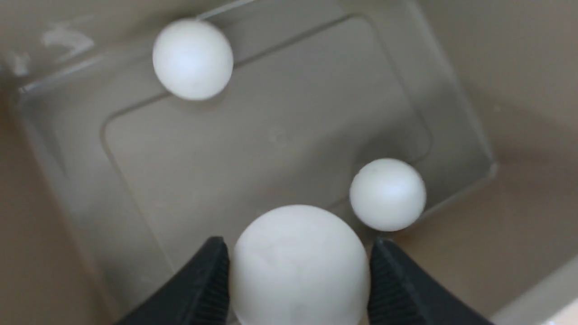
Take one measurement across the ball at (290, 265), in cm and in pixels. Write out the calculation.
Physical size ≈ 3.6 cm
Endpoints: (230, 265), (368, 265)
Size in pixels = 368 - 230 = 138 px
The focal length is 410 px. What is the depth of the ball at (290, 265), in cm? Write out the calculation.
Distance = focal length × physical size / size in pixels = 410 × 3.6 / 138 = 10.7 cm
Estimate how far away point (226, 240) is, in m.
0.220
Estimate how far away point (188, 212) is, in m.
0.216
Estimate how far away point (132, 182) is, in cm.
21.2
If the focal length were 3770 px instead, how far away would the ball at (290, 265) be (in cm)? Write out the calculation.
Distance = focal length × physical size / size in pixels = 3770 × 3.6 / 138 = 98.3 cm
